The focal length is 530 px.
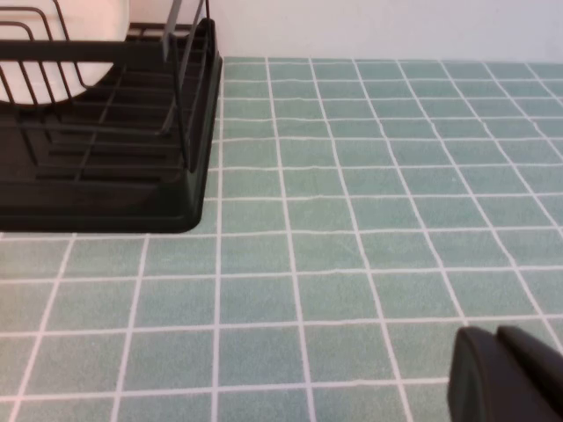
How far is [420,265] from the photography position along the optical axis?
0.333 metres

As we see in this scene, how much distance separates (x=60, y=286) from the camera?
0.306 metres

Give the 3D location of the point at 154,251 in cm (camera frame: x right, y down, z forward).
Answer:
(-7.4, 2.1, 33.0)

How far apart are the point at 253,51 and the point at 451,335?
13.90 inches

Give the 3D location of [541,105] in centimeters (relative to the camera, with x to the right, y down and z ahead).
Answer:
(24.4, -10.3, 48.9)

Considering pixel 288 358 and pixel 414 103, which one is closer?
pixel 288 358

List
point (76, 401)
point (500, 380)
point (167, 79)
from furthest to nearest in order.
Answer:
point (167, 79) → point (76, 401) → point (500, 380)

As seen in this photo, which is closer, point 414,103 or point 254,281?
point 254,281

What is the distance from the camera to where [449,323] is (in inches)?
11.80

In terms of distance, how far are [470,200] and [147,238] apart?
0.227 metres

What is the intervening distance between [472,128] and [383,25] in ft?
0.477

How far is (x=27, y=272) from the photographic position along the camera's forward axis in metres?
0.312

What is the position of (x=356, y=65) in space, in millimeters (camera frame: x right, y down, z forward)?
(82, -151, 531)

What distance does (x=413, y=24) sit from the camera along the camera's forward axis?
0.523 metres

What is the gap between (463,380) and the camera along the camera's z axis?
0.104m

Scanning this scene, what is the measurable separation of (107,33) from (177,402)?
0.312 metres

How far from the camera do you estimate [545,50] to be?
0.547 meters

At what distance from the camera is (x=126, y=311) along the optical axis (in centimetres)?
29.5

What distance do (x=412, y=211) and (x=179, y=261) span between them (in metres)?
0.163

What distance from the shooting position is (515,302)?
12.35 inches

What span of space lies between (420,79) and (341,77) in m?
0.077

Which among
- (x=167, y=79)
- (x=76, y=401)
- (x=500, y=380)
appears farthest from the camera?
(x=167, y=79)
